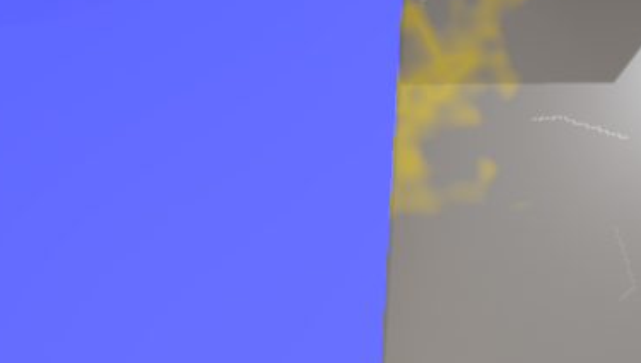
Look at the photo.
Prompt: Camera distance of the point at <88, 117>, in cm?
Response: 19.1

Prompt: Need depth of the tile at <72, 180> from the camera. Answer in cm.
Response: 18.6

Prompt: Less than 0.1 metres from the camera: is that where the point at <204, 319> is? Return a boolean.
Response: False

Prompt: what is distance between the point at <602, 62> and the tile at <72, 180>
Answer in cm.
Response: 10.1

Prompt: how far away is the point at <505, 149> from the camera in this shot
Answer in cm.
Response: 19.9

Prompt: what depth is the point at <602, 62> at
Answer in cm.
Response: 20.8

